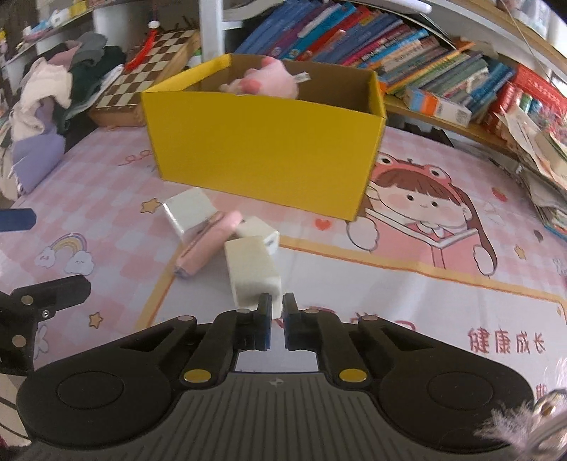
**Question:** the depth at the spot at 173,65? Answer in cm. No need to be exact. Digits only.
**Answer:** 43

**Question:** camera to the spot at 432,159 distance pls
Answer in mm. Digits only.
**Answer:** 377

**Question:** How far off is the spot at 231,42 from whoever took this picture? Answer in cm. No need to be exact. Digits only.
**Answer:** 47

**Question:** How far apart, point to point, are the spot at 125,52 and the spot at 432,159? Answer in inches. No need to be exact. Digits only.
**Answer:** 35

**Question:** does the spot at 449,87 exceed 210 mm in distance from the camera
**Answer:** yes

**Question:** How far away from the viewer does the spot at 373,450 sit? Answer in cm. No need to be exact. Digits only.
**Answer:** 3

